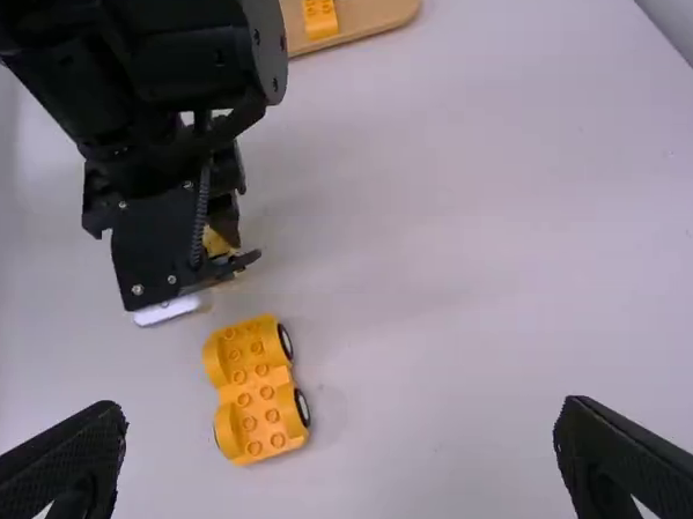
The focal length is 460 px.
### Guess how far point x=14, y=194 is from the lens. (in millimeters) Roughly is fine.
438 millimeters

### Guess how far point x=466, y=343 is from the lens. (in millimeters) Roughly is fine.
322 millimeters

### Guess how far point x=649, y=175 is from the lens. (in millimeters) Roughly is fine.
355 millimeters

### Guess how far point x=663, y=378 is from the lens. (in millimeters) Roughly is fine.
296 millimeters

### Guess how far point x=657, y=41 is from the lens. (in millimeters) Roughly is fine.
407 millimeters

### Guess how far point x=648, y=439 is from the lens. (in millimeters) Roughly is fine.
72 millimeters

### Find the distance between point x=267, y=446 and the camera. (in millimeters) Roughly is fine.
293 millimeters

